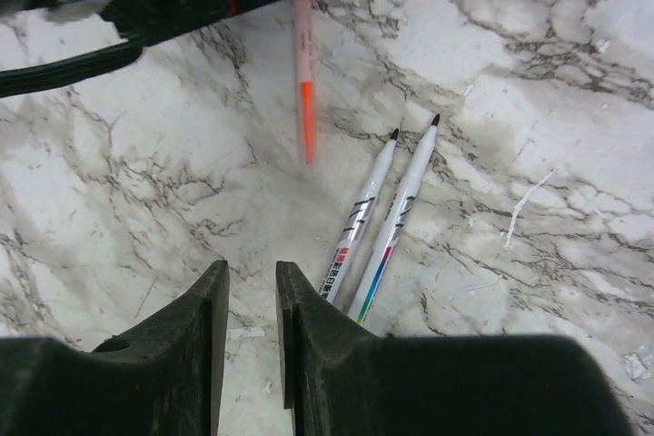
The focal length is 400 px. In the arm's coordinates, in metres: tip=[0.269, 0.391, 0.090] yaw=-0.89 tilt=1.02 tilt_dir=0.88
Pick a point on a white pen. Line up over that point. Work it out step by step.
White pen: pixel (409, 185)
Where the gripper would land: (302, 267)
Error right in the image ≈ 0.059 m
Error up in the image ≈ 0.041 m
Image right, in the arm's axes = (cos(yaw), sin(yaw)) = (cos(-0.89), sin(-0.89)) = (0.629, -0.777)
Image up, in the arm's axes = (-sin(yaw), cos(yaw)) = (0.777, 0.629)
Move = error right · image right + error up · image up = 0.059 · (0.629, -0.777) + 0.041 · (0.777, 0.629) = (0.069, -0.020) m
Goal = tip + move = (0.269, 0.391) + (0.069, -0.020) = (0.338, 0.371) m
Distance to move = √(0.069² + (-0.020)²) = 0.072 m
Lined up already (within 0.02 m)? 0.072 ≥ 0.02, so no
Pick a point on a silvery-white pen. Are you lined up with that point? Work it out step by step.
Silvery-white pen: pixel (358, 218)
Where the gripper would land: (302, 267)
Error right in the image ≈ 0.033 m
Error up in the image ≈ 0.025 m
Image right, in the arm's axes = (cos(yaw), sin(yaw)) = (cos(-0.89), sin(-0.89)) = (0.629, -0.777)
Image up, in the arm's axes = (-sin(yaw), cos(yaw)) = (0.777, 0.629)
Move = error right · image right + error up · image up = 0.033 · (0.629, -0.777) + 0.025 · (0.777, 0.629) = (0.040, -0.010) m
Goal = tip + move = (0.269, 0.391) + (0.040, -0.010) = (0.309, 0.381) m
Distance to move = √(0.040² + (-0.010)²) = 0.041 m
Lined up (within 0.02 m)? 0.041 ≥ 0.02, so no
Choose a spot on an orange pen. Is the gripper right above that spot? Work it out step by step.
Orange pen: pixel (304, 43)
Where the gripper would land: (302, 267)
Error right in the image ≈ 0.006 m
Error up in the image ≈ 0.130 m
Image right, in the arm's axes = (cos(yaw), sin(yaw)) = (cos(-0.89), sin(-0.89)) = (0.629, -0.777)
Image up, in the arm's axes = (-sin(yaw), cos(yaw)) = (0.777, 0.629)
Move = error right · image right + error up · image up = 0.006 · (0.629, -0.777) + 0.130 · (0.777, 0.629) = (0.105, 0.077) m
Goal = tip + move = (0.269, 0.391) + (0.105, 0.077) = (0.374, 0.468) m
Distance to move = √(0.105² + 0.077²) = 0.130 m
Lined up (within 0.02 m)? 0.130 ≥ 0.02, so no
